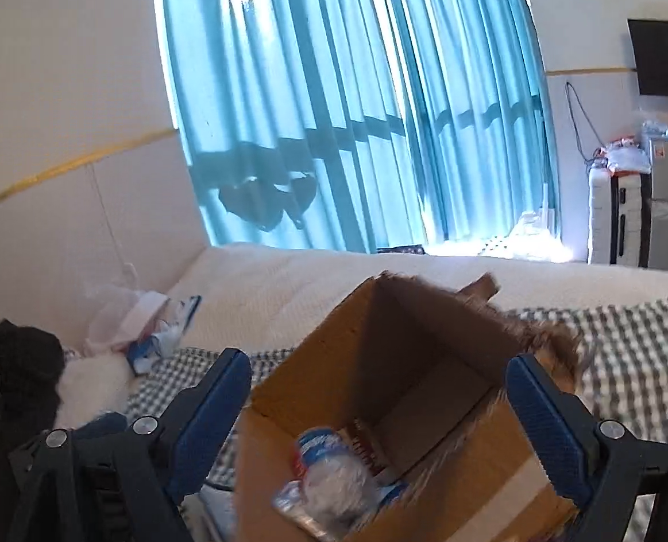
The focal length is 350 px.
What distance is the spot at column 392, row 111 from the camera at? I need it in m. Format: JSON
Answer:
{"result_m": 2.043}
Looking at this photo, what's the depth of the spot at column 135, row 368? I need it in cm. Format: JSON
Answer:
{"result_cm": 69.4}
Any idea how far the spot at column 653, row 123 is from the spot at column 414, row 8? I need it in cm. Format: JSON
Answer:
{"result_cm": 161.7}
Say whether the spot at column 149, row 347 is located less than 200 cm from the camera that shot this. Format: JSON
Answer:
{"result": true}
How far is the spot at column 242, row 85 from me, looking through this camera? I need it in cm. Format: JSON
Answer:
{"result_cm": 123.0}
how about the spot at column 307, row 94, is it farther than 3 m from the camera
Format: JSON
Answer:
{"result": false}
